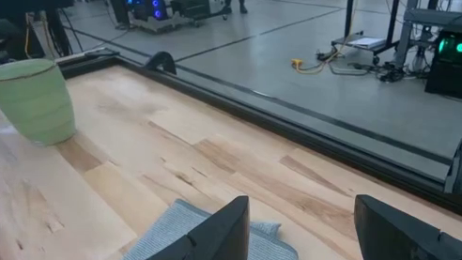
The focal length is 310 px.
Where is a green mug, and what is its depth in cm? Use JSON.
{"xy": [24, 83], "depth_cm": 38.0}
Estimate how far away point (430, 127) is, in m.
2.024
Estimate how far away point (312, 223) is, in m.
0.302
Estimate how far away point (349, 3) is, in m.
3.243
